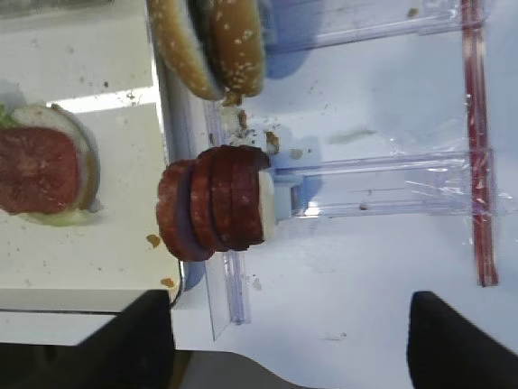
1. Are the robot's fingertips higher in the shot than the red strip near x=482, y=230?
No.
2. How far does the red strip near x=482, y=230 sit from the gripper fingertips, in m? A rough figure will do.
Distance is 0.19 m.
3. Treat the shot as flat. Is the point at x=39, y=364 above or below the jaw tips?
The point at x=39, y=364 appears below the jaw tips in the shot.
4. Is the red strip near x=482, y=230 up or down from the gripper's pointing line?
The gripper should go down.
